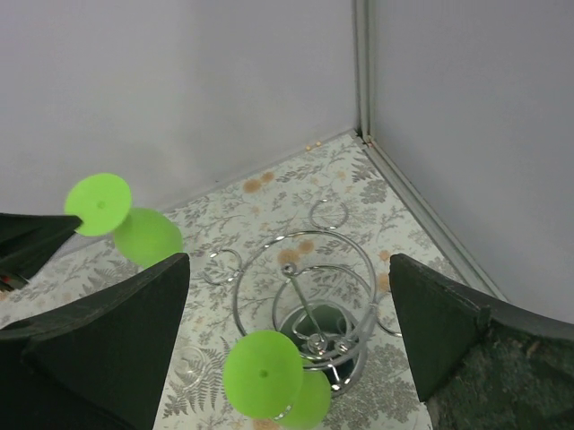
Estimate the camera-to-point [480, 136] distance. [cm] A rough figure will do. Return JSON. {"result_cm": 49}
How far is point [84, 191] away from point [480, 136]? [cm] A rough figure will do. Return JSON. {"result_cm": 51}
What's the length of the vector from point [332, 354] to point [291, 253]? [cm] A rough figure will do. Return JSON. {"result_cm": 21}
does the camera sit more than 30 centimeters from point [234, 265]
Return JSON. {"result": true}
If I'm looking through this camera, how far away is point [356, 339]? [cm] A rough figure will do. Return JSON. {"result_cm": 54}
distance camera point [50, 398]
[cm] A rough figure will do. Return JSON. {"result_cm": 7}
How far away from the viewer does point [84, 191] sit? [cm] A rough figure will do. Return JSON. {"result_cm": 39}
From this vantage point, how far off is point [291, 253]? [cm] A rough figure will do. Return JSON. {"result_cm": 66}
